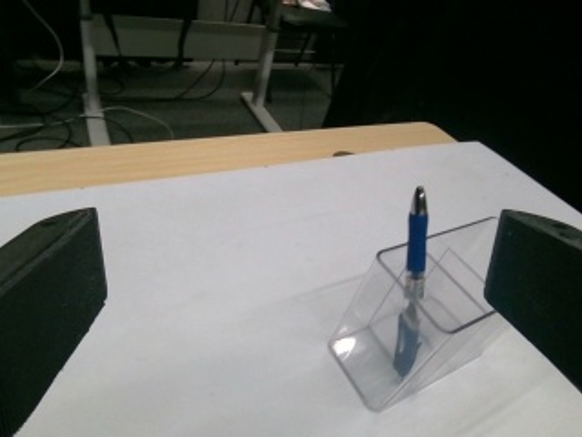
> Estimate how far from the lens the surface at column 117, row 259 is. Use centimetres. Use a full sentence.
The surface at column 117, row 259 appears at a camera distance of 31.6 centimetres.
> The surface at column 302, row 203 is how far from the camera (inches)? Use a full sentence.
In this image, the depth of the surface at column 302, row 203 is roughly 16.7 inches.
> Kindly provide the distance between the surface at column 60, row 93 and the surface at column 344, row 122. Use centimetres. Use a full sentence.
The Euclidean distance from the surface at column 60, row 93 to the surface at column 344, row 122 measures 117.9 centimetres.
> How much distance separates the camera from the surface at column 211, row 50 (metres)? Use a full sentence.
The distance from the camera to the surface at column 211, row 50 is 1.597 metres.
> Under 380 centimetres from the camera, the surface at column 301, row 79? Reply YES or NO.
YES.
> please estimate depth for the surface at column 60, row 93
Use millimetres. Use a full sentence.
The surface at column 60, row 93 is at a depth of 1594 millimetres.
